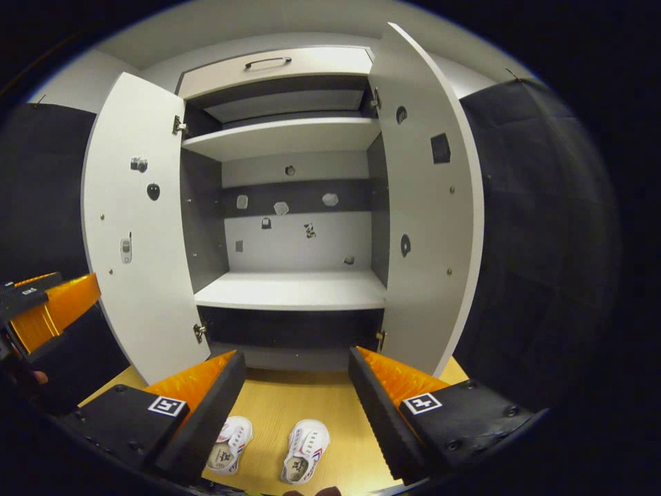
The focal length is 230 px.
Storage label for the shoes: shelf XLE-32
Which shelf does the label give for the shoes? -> Shelf XLE-32
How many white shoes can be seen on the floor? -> There are two white shoes on the floor.
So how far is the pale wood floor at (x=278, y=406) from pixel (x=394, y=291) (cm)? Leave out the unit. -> 46.7
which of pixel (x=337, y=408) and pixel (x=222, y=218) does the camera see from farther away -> pixel (x=222, y=218)
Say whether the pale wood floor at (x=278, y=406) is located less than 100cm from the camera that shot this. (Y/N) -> Y
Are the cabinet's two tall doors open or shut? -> Both tall doors are open.
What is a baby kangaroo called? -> A joey
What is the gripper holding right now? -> Nothing
